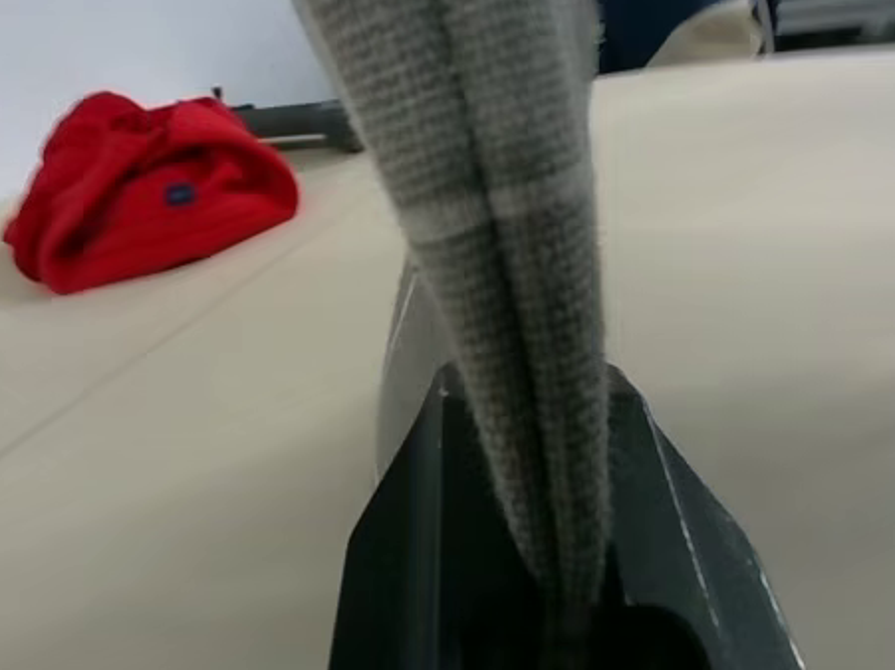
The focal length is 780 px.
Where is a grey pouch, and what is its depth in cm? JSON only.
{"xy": [465, 143], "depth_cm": 5.7}
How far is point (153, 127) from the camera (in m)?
0.459
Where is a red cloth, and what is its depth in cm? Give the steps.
Pixel: (147, 211)
Opposite edges: (8, 222), (258, 139)
Size in pixels = √((258 − 8)² + (222 − 139)²) = 263 px
True size ≈ 15.4 cm
Distance from the camera = focal length × true size ÷ size in pixels = 780 × 15.4 ÷ 263 = 45.7 cm
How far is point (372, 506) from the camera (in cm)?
6.7
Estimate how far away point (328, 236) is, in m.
0.438
